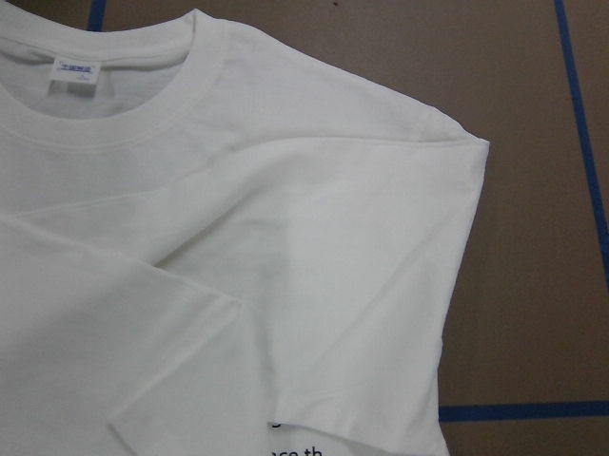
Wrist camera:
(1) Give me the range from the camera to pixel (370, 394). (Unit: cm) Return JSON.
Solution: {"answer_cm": 28.0}
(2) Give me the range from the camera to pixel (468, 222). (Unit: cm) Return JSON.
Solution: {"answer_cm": 31.3}
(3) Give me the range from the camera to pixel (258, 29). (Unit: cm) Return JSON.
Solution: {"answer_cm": 34.8}
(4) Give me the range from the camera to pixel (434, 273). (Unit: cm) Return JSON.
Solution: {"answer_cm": 30.2}
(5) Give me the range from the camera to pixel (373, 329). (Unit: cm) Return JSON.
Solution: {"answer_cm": 29.5}
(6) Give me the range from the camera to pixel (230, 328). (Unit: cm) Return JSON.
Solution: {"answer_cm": 28.3}
